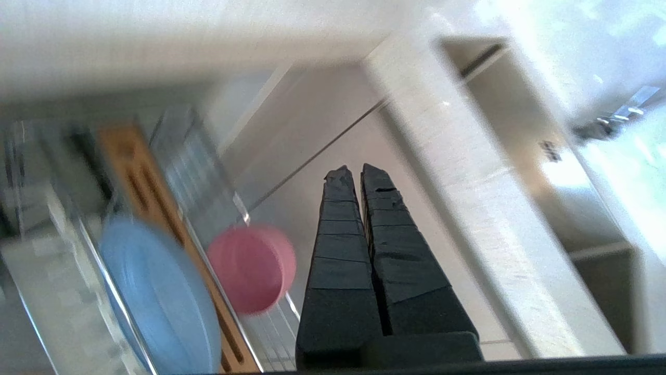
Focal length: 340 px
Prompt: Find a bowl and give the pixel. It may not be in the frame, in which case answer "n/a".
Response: <250, 269>

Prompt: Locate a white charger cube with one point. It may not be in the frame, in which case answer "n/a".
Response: n/a

